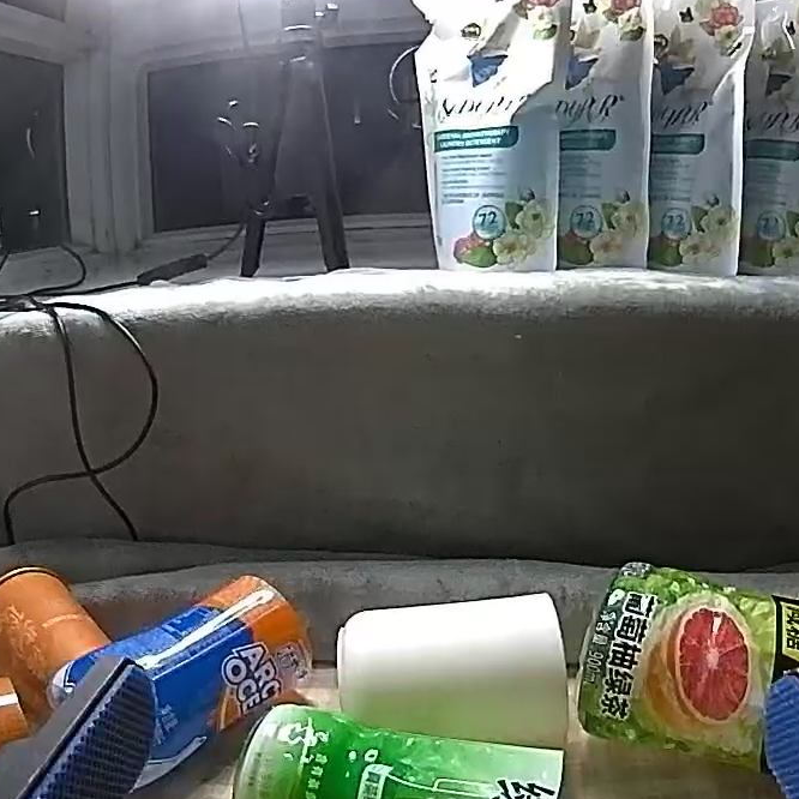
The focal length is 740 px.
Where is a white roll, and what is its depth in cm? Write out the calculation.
Position in the image: (480, 666)
Opposite edges: (339, 688), (567, 669)
Size in pixels = √((567 − 339)² + (688 − 669)²) = 229 px
Real size ≈ 9.5 cm
Distance = focal length × real size / size in pixels = 740 × 9.5 / 229 = 30.7 cm
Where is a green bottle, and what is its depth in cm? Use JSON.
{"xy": [332, 791], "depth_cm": 23.7}
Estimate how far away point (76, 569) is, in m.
0.412
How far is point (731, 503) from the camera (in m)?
0.408
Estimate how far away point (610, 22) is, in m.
0.434
